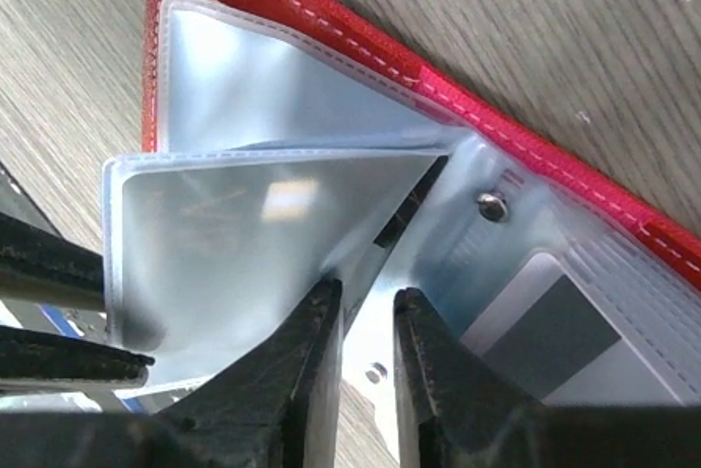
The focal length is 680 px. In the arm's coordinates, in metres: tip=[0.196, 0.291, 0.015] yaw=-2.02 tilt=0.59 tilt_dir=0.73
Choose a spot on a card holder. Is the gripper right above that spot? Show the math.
Card holder: at (538, 153)
Going straight down, the gripper lands at: (366, 297)
Gap right in the picture ~ 0.032 m
Gap up in the picture ~ 0.047 m
Picture right, in the arm's axes = (cos(yaw), sin(yaw)) = (cos(-2.02), sin(-2.02)) = (-0.434, -0.901)
Picture up, in the arm's axes = (-sin(yaw), cos(yaw)) = (0.901, -0.434)
Move = gap right * picture right + gap up * picture up = 0.032 * (-0.434, -0.901) + 0.047 * (0.901, -0.434) = (0.028, -0.049) m
Goal = tip + move = (0.196, 0.291) + (0.028, -0.049) = (0.224, 0.242) m
Distance to move = sqrt(0.028**2 + (-0.049)**2) = 0.056 m
Lined up (within 0.02 m)? 0.056 >= 0.02, so no
